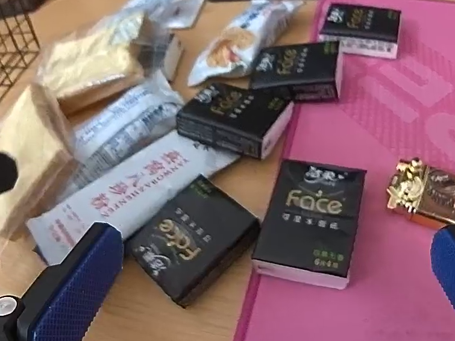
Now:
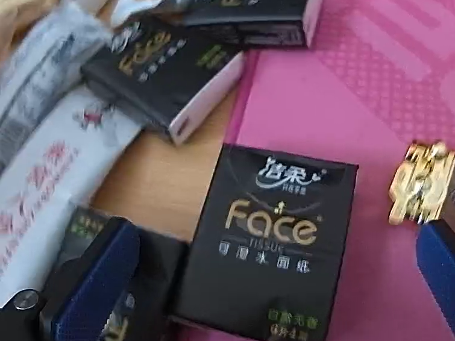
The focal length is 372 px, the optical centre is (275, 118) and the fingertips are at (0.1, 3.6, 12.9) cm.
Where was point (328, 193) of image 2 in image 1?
[348, 185]
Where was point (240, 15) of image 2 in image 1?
[291, 79]
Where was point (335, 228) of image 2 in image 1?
[353, 204]
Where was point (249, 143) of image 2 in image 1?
[298, 158]
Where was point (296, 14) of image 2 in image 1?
[331, 77]
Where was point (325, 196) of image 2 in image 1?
[346, 187]
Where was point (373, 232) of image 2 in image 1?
[376, 214]
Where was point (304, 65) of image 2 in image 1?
[332, 112]
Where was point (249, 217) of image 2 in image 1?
[301, 199]
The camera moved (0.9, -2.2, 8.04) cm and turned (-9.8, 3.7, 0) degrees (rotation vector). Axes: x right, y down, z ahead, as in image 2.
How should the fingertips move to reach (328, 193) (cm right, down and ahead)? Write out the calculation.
Match in image 1: (348, 185)
Lens distortion: small
Corrected for the turn = (348, 185) rotated by (9.8, -3.7, 0) degrees = (322, 120)
Parallax in y = 120 - 193 = -73 px
Pixels from centre = 120 - 118 = 2 px
Depth = (focal length * move down - pixels from centre * move ahead) / parallax = (372 * (-2.2) - 2 * 8.04) / (-73) = (-818.4 - 16.08) / (-73) = -834.48 / (-73) = 11.4 cm
Right of the camera = (x - centre x) * depth / focal length = (328 - 275) * 11.4 / 372 = 1.6 cm
Down from the camera = (y - centre y) * depth / focal length = (193 - 118) * 11.4 / 372 = 2.3 cm
Offset = (right, down, depth) - fingertips = (1.6, 2.3, 11.4) - (0.1, 3.6, 12.9) = (1.5, -1.3, -1.5) cm
Would the fingertips close on that exact spot? maybe
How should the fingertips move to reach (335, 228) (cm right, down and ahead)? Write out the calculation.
Match in image 1: (353, 204)
Lens distortion: small
Corrected for the turn = (353, 204) rotated by (9.8, -3.7, 0) degrees = (327, 138)
Parallax in y = 138 - 228 = -90 px
Pixels from centre = 138 - 118 = 20 px
Depth = (focal length * move down - pixels from centre * move ahead) / parallax = (372 * (-2.2) - 20 * 8.04) / (-90) = (-818.4 - 160.8) / (-90) = -979.2 / (-90) = 10.9 cm
Right of the camera ~ 1.9 cm
Down from the camera ~ 3.3 cm
Offset = (right, down, depth) - fingertips = (1.9, 3.3, 10.9) - (0.1, 3.6, 12.9) = (1.8, -0.3, -2.0) cm
Would the fingertips close on that exact spot? yes
